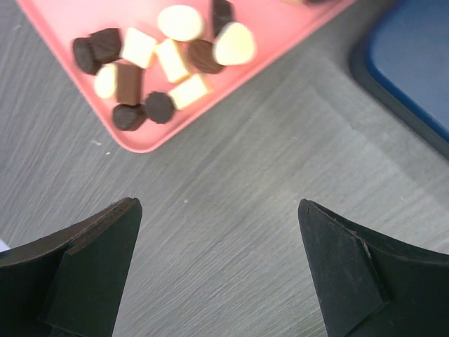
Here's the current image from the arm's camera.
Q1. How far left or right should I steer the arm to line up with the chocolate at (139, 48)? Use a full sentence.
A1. The lateral offset of the chocolate at (139, 48) from the gripper fingertips is 7.1 cm left.

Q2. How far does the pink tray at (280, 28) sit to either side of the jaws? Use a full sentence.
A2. The lateral shift required before the jaws line up with the pink tray at (280, 28) is 4.9 cm right.

